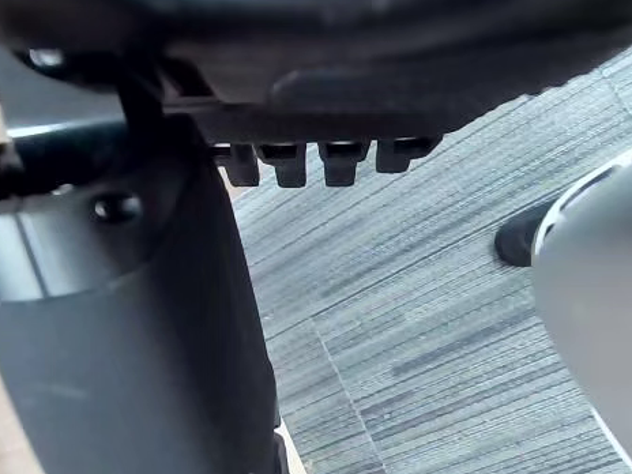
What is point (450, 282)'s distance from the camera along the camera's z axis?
589 mm

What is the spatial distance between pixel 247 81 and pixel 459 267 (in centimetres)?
57.4

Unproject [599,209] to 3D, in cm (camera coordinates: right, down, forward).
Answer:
(11.1, -1.1, 16.8)

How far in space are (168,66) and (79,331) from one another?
0.117 feet

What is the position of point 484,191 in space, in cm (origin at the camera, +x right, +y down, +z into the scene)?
(23.2, -6.3, 58.3)

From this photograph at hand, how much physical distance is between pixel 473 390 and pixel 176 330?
59.8 cm

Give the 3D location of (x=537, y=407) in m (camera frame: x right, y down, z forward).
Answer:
(0.285, 0.221, 0.547)

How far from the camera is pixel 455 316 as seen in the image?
0.584 meters

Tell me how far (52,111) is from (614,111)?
65.6 cm

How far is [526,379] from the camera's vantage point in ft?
1.814

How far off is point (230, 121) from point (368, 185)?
22.55 inches

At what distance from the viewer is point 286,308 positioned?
2.184ft

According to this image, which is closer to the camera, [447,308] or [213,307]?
[213,307]

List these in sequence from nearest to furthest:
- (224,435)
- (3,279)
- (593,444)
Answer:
1. (3,279)
2. (224,435)
3. (593,444)

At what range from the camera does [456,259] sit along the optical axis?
23.17 inches

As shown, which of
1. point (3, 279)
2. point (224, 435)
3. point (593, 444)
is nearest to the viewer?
point (3, 279)

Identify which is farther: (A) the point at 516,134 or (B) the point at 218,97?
(A) the point at 516,134

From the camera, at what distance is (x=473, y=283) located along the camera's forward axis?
58.0 cm

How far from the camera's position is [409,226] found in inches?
24.08

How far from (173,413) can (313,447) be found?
0.652 meters

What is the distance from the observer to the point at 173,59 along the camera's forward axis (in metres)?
0.050

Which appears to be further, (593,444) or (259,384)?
(593,444)

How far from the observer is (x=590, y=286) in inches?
6.45
